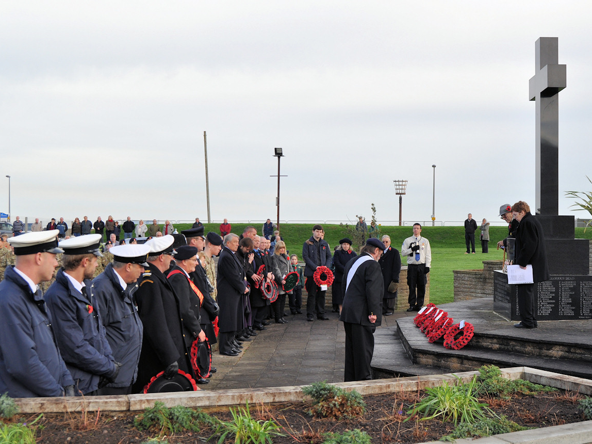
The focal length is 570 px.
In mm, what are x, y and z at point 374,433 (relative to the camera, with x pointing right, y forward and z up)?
(526, 3797, -1418)

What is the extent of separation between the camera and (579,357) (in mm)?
6613

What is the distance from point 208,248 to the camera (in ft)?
26.5

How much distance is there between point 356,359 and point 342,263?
6.33 metres

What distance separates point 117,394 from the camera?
15.1 feet

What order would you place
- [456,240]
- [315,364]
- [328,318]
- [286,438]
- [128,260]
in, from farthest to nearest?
[456,240], [328,318], [315,364], [128,260], [286,438]

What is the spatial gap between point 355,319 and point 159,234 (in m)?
18.7

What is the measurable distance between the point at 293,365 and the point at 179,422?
459cm

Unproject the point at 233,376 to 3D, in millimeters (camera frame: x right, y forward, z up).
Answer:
(-832, 7601, -2073)

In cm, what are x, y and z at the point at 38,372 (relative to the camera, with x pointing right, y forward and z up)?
(-169, 371, -99)

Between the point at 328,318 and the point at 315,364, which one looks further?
the point at 328,318

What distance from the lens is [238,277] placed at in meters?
9.21

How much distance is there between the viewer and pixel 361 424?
13.0 feet

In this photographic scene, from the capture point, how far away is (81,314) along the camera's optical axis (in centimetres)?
412

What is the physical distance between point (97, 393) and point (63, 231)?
2939cm

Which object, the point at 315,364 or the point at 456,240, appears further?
the point at 456,240

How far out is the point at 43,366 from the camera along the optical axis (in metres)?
3.73

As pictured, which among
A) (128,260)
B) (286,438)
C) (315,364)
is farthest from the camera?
(315,364)

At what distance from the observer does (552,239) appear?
29.4 feet

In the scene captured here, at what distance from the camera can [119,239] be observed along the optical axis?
3259 cm

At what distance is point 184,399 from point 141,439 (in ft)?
1.83

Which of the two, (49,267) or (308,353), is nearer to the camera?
(49,267)

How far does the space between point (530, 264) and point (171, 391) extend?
17.6 ft
